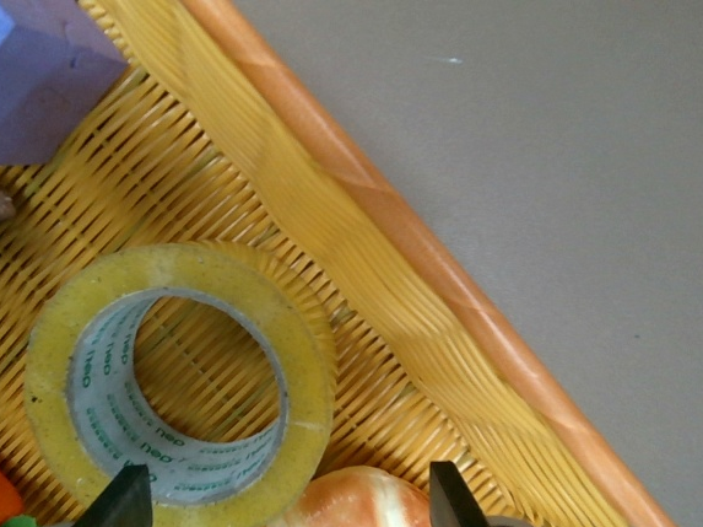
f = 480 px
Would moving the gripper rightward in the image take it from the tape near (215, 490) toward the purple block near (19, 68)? No.
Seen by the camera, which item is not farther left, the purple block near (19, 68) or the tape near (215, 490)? The tape.
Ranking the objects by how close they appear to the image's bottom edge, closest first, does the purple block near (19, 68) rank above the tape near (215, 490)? No.
